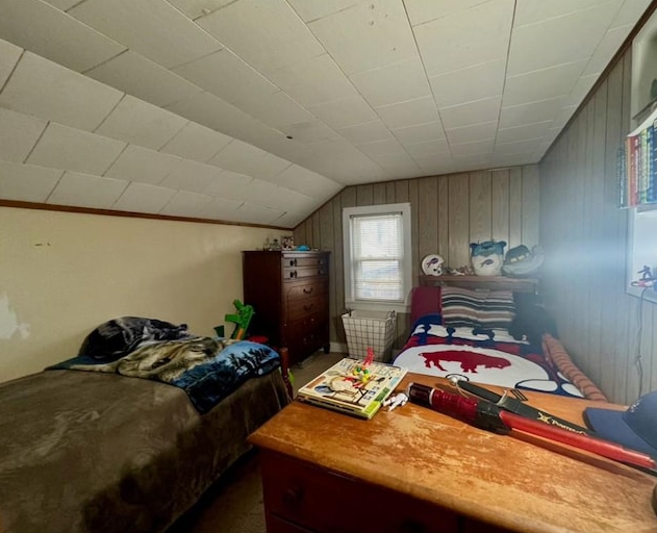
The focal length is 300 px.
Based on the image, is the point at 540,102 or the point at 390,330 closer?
the point at 540,102

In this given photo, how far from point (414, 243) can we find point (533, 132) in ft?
5.20

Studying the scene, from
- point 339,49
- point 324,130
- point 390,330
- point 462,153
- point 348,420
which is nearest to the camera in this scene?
point 348,420

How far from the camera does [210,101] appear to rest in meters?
1.65

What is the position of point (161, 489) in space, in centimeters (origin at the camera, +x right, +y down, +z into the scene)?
(-71, 95, 126)

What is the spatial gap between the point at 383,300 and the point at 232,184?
2.22m

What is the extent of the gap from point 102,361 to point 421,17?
244cm

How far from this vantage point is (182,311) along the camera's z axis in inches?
106

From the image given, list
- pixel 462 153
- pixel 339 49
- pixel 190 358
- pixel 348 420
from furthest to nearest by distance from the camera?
pixel 462 153
pixel 190 358
pixel 339 49
pixel 348 420

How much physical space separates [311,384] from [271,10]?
1333 millimetres

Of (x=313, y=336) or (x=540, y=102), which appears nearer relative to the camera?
(x=540, y=102)

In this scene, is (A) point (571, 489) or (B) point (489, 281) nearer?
(A) point (571, 489)

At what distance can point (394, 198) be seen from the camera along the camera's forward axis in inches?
142

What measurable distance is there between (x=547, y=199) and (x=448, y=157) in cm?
97

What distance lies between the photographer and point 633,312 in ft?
3.97

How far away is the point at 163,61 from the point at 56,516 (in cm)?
174

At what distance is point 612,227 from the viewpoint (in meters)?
1.39

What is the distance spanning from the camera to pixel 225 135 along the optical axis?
210 cm

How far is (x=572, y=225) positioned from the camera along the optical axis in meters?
1.99

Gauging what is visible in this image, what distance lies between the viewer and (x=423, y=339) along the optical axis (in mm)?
2445

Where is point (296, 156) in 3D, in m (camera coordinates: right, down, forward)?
(-0.28, -0.97, 2.61)

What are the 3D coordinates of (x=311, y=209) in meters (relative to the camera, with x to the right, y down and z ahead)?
(-0.22, -0.75, 3.90)

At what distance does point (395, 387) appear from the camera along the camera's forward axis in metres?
1.02
